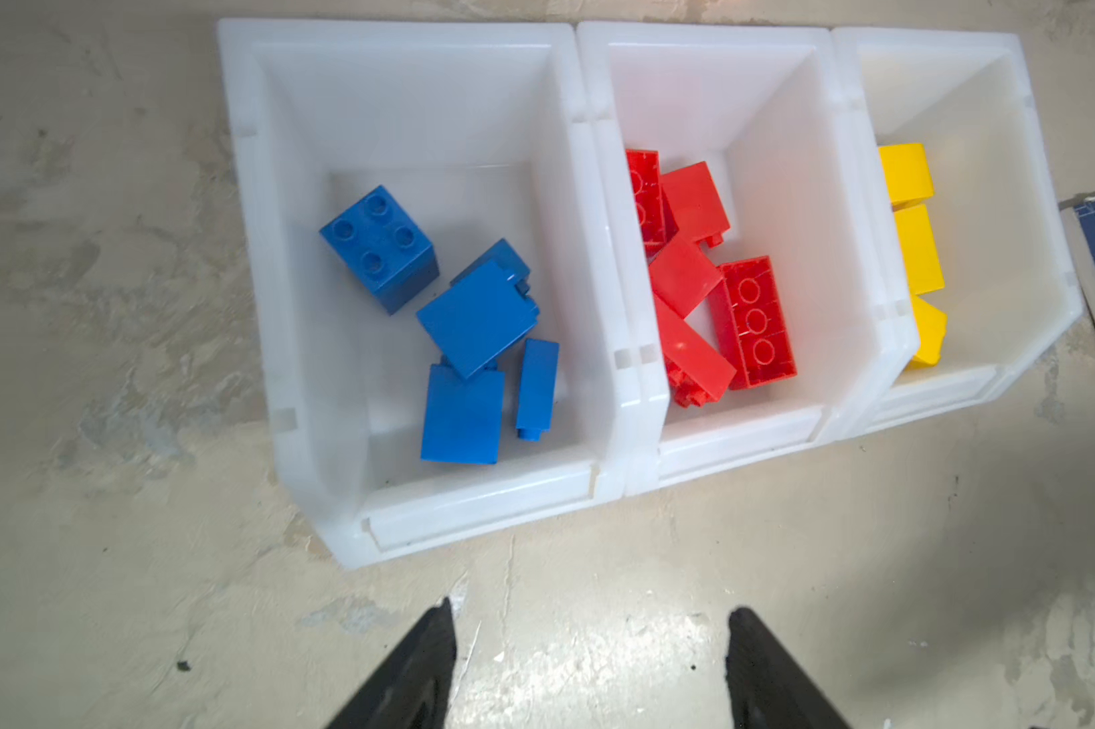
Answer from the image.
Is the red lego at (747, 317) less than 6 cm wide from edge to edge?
yes

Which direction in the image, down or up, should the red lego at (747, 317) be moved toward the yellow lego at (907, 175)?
up

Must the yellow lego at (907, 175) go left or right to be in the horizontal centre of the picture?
left

